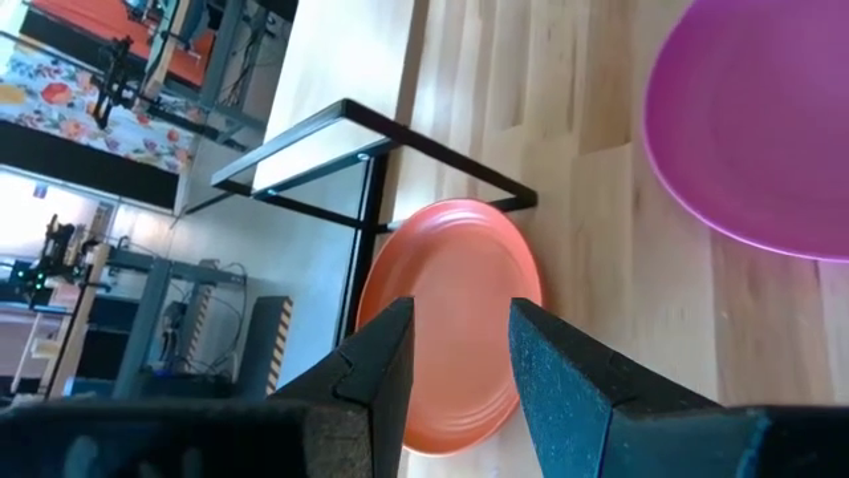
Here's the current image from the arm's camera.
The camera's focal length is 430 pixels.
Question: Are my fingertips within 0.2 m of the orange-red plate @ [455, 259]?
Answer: No

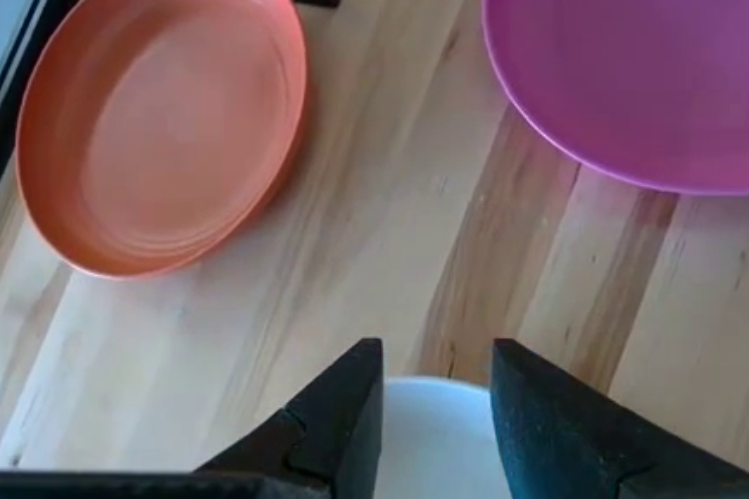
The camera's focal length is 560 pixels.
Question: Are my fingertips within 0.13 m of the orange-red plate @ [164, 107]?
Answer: No

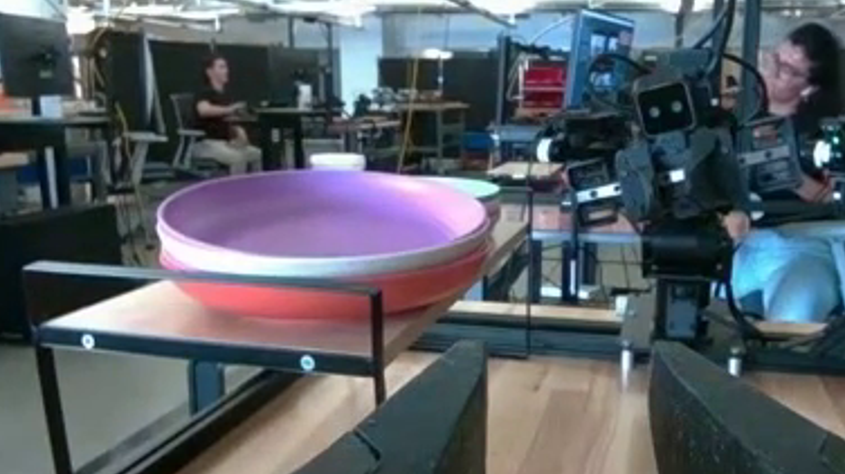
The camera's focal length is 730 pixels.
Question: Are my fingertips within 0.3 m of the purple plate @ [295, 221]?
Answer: No

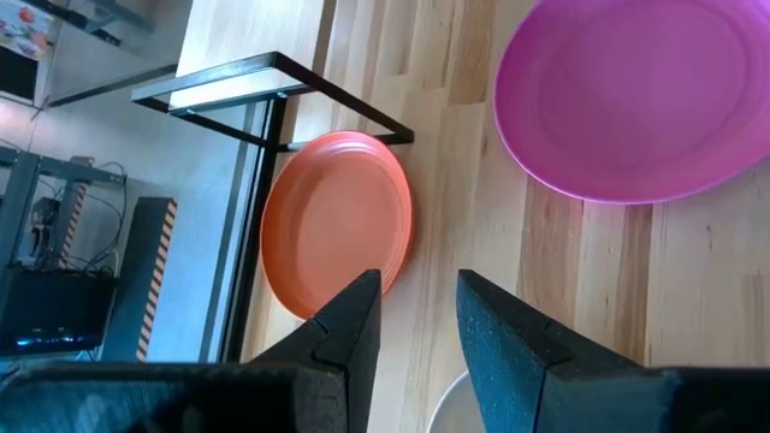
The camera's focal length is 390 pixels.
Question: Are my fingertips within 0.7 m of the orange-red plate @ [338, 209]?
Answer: Yes

